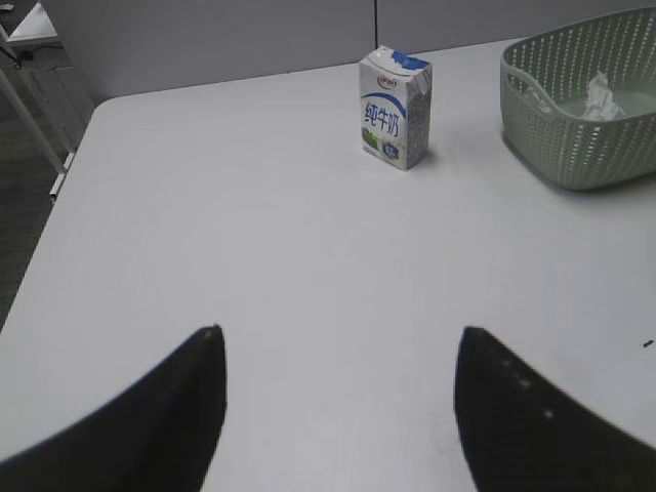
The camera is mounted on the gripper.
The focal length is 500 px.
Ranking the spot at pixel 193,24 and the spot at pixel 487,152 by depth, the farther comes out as the spot at pixel 193,24.
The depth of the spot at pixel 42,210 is 162.5 cm.
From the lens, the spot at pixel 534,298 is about 39.6 cm away.
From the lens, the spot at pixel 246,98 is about 63.2 cm away.
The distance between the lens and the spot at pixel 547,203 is 46.7 cm.
